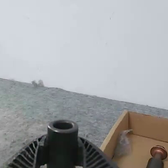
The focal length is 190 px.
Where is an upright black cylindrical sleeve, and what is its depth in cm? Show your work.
Location: (62, 161)
Endpoints: (46, 151), (78, 151)
Size in pixels = 78 − 46 = 32 px
True size ≈ 2.0 cm
Depth = focal length × true size / size in pixels = 190 × 2.0 / 32 = 11.9 cm
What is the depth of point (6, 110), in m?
0.42
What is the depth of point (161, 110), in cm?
42.8
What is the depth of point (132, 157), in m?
0.28
